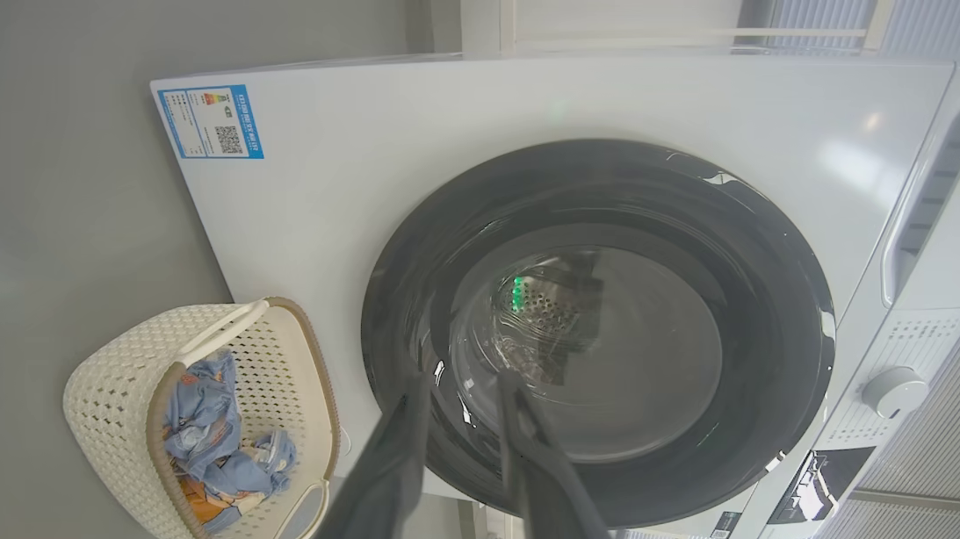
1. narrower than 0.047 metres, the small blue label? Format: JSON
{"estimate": false}
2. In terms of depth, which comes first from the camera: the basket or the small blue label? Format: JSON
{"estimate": "basket"}
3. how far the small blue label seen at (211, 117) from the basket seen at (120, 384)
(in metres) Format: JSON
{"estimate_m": 0.256}
